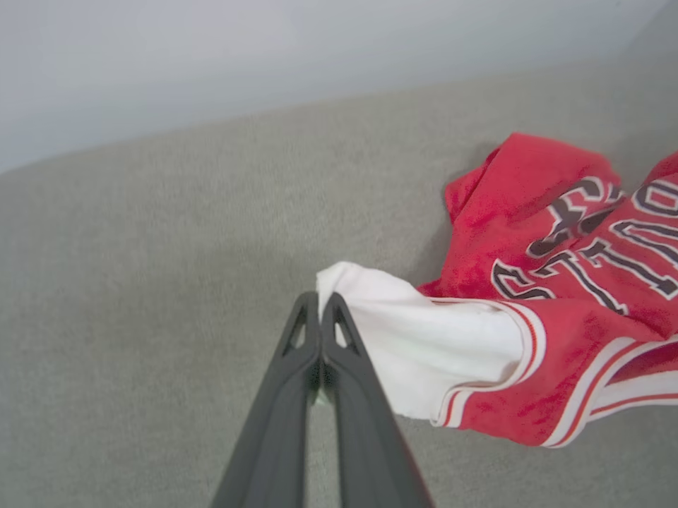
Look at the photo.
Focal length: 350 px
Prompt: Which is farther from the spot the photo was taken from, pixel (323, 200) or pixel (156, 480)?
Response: pixel (323, 200)

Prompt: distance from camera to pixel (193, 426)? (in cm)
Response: 23.1 cm

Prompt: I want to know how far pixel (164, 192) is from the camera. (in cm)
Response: 29.6 cm

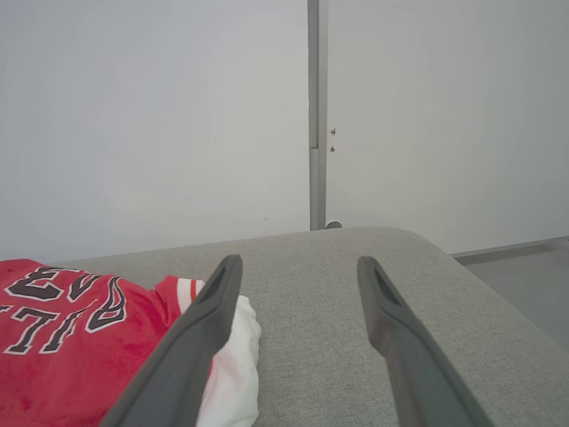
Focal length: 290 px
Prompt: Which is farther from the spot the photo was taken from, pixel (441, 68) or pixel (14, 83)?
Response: pixel (441, 68)

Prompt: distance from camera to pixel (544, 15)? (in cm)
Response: 63.2 cm

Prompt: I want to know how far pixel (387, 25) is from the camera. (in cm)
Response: 57.1 cm

